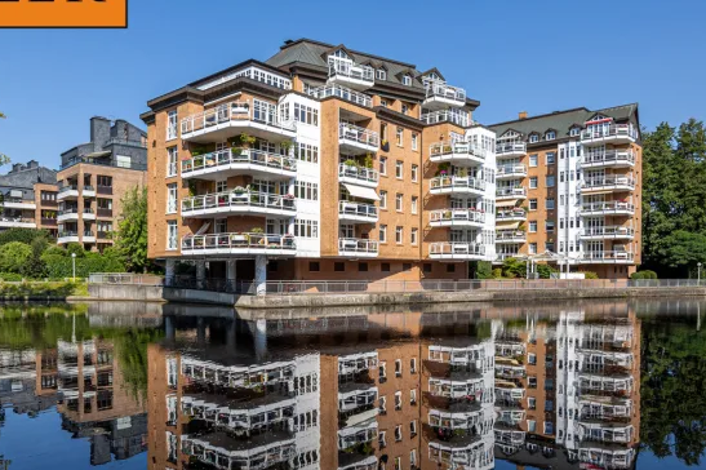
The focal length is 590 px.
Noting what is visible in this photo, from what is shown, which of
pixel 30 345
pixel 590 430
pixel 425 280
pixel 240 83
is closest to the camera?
pixel 590 430

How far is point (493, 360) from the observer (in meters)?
19.3

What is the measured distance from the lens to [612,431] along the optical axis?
11.7 meters

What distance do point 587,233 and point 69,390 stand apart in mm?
71670

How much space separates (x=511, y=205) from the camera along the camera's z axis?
77.9 m

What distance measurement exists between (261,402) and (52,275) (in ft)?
183

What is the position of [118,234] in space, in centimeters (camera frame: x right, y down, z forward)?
(-2598, -8, 6358)

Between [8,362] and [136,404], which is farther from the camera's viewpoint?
[8,362]

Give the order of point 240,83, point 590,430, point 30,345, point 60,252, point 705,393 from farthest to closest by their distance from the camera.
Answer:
point 60,252, point 240,83, point 30,345, point 705,393, point 590,430

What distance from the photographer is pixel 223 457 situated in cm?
913

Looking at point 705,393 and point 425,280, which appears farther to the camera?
point 425,280

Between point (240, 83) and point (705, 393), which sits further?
point (240, 83)

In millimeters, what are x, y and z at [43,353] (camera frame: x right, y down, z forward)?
(-10863, 4141, 19985)

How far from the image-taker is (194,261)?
47.4m

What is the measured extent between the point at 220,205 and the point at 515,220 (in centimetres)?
4245

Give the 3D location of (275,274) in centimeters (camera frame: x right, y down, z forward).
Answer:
(-595, 298, 4490)

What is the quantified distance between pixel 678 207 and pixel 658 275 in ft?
30.3

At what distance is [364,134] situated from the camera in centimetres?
4643

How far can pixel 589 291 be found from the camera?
60.0 m

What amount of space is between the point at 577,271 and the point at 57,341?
218ft

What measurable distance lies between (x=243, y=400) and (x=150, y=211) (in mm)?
36678

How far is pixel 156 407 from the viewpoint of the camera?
12386 mm

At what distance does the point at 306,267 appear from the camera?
1782 inches
